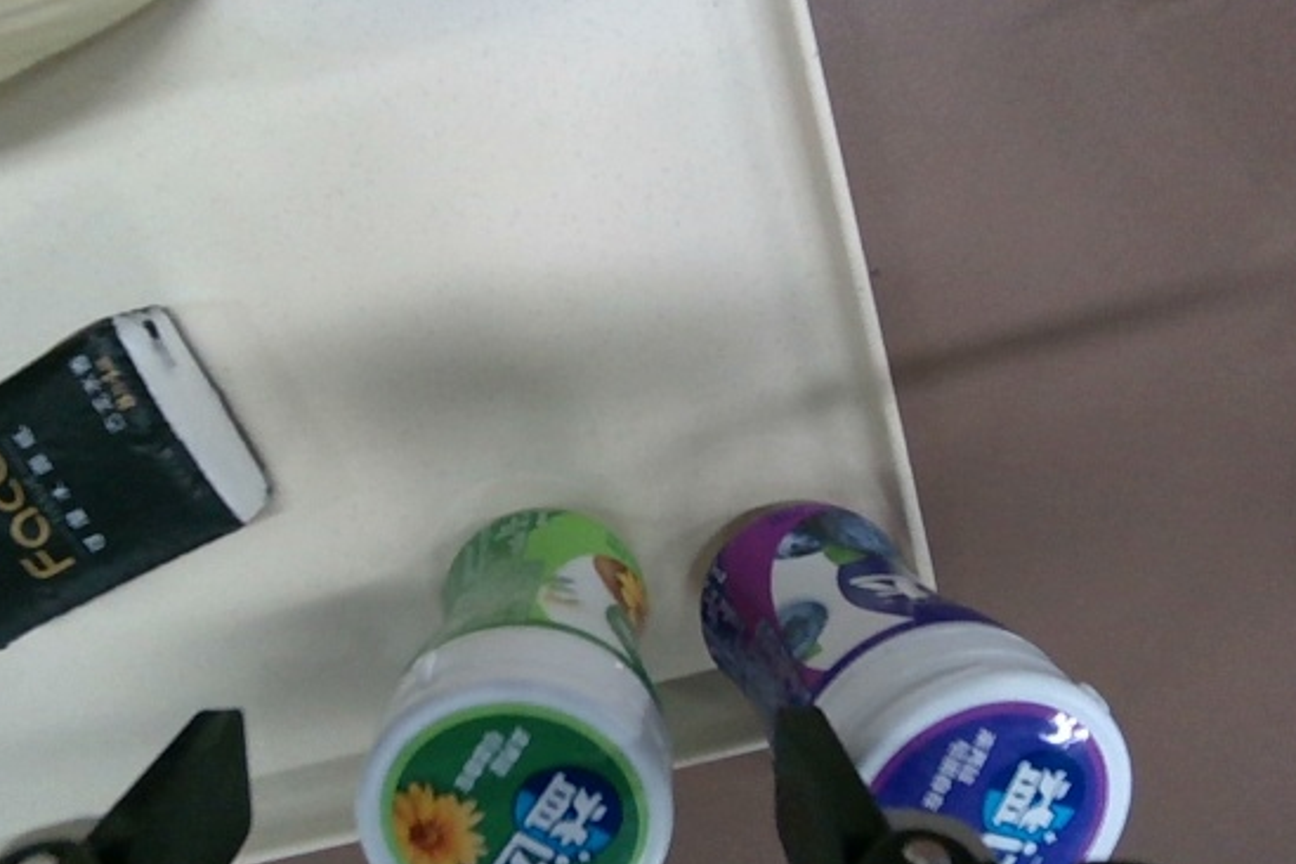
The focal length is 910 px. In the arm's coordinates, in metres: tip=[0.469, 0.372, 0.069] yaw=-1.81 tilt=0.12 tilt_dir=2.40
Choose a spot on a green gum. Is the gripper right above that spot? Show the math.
Green gum: pixel (522, 784)
Where the gripper would land: (519, 717)
Gap right in the picture ≈ 0.001 m
Gap up in the picture ≈ -0.009 m
Picture right, in the arm's axes = (cos(yaw), sin(yaw)) = (cos(-1.81), sin(-1.81)) = (-0.237, -0.972)
Picture up, in the arm's axes = (-sin(yaw), cos(yaw)) = (0.972, -0.237)
Move = gap right × picture right + gap up × picture up = 0.001 × (-0.237, -0.972) + (-0.009) × (0.972, -0.237) = (-0.009, 0.001) m
Target = tip + move = (0.469, 0.372) + (-0.009, 0.001) = (0.460, 0.373) m
Distance to move = √((-0.009)² + 0.001²) = 0.009 m
Lined up (within 0.02 m)? 0.009 < 0.02, so yes
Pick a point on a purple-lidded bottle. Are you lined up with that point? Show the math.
Purple-lidded bottle: pixel (921, 714)
Where the gripper would land: (519, 717)
Gap right in the picture ≈ 0.061 m
Gap up in the picture ≈ 0.011 m
Picture right, in the arm's axes = (cos(yaw), sin(yaw)) = (cos(-1.81), sin(-1.81)) = (-0.237, -0.972)
Picture up, in the arm's axes = (-sin(yaw), cos(yaw)) = (0.972, -0.237)
Move = gap right × picture right + gap up × picture up = 0.061 × (-0.237, -0.972) + 0.011 × (0.972, -0.237) = (-0.004, -0.062) m
Target = tip + move = (0.469, 0.372) + (-0.004, -0.062) = (0.465, 0.310) m
Distance to move = √((-0.004)² + (-0.062)²) = 0.062 m
Lined up (within 0.02 m)? 0.062 ≥ 0.02, so no
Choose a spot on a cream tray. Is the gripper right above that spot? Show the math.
Cream tray: pixel (522, 192)
Where the gripper would land: (519, 717)
Gap right in the picture ≈ -0.006 m
Gap up in the picture ≈ 0.086 m
Picture right, in the arm's axes = (cos(yaw), sin(yaw)) = (cos(-1.81), sin(-1.81)) = (-0.237, -0.972)
Picture up, in the arm's axes = (-sin(yaw), cos(yaw)) = (0.972, -0.237)
Move = gap right × picture right + gap up × picture up = -0.006 × (-0.237, -0.972) + 0.086 × (0.972, -0.237) = (0.085, -0.015) m
Target = tip + move = (0.469, 0.372) + (0.085, -0.015) = (0.554, 0.357) m
Distance to move = √(0.085² + (-0.015)²) = 0.086 m
Lined up (within 0.02 m)? 0.086 ≥ 0.02, so no
